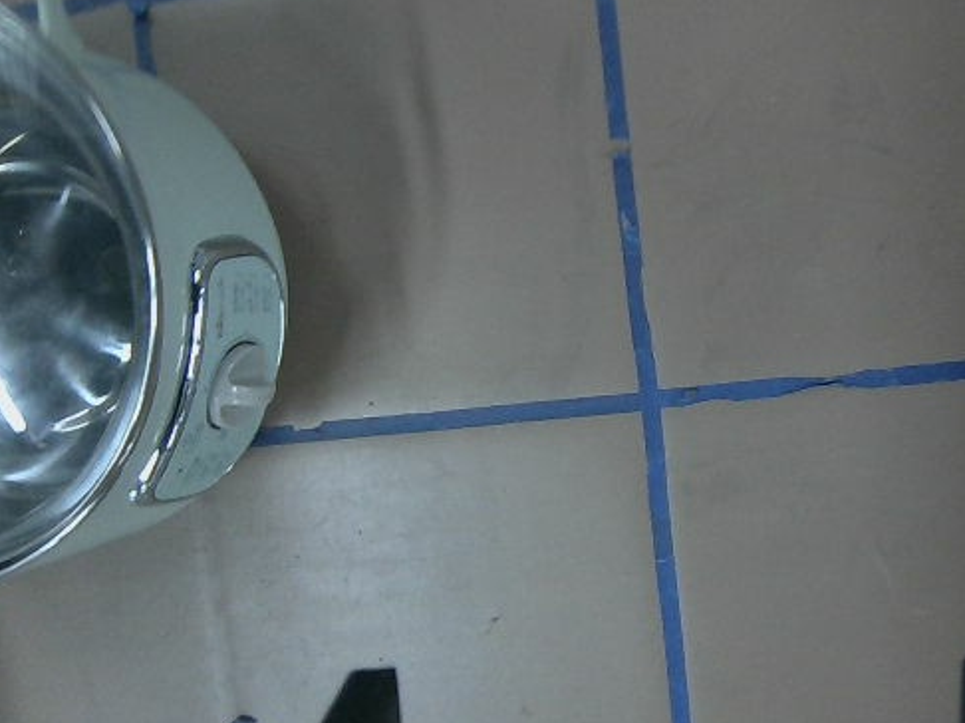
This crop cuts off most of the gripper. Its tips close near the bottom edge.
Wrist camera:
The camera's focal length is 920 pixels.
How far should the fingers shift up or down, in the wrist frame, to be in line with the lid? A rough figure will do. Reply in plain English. Target offset 73 mm up.
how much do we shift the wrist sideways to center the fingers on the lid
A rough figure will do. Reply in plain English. About 278 mm left, I think.
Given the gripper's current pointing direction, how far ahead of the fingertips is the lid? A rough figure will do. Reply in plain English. Something like 294 mm.
